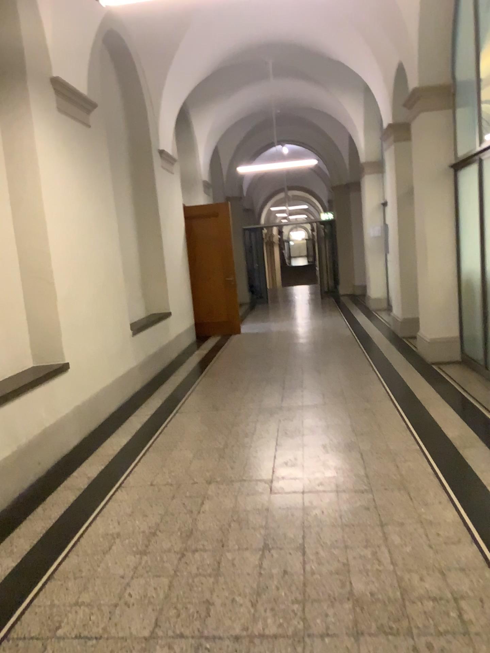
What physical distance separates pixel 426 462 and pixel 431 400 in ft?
4.36

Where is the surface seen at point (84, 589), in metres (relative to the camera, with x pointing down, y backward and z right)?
(1.20, -2.46, -0.73)

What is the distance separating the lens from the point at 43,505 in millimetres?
3402

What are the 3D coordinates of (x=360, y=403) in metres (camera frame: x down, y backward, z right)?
(0.72, -4.95, 1.04)

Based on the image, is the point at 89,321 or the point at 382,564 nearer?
the point at 382,564

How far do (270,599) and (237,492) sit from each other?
3.44 feet

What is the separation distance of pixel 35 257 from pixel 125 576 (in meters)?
2.72

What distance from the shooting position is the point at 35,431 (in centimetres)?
385

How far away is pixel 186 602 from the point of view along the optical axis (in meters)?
2.31

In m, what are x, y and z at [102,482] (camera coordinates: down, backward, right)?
(1.06, -3.66, -0.97)

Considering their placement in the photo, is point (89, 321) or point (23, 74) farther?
point (89, 321)

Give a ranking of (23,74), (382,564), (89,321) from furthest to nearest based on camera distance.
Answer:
(89,321), (23,74), (382,564)

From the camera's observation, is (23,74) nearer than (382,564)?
No

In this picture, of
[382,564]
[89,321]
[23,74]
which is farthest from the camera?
[89,321]

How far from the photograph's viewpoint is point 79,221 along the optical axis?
16.0 ft

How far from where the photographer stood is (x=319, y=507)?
9.96 ft

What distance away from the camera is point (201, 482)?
138 inches

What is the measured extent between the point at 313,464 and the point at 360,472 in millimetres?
327

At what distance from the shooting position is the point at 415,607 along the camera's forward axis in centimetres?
216

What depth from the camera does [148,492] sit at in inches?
135

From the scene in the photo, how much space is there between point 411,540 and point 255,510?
867 mm

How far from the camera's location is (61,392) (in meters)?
4.32

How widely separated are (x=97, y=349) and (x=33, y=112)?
2046mm
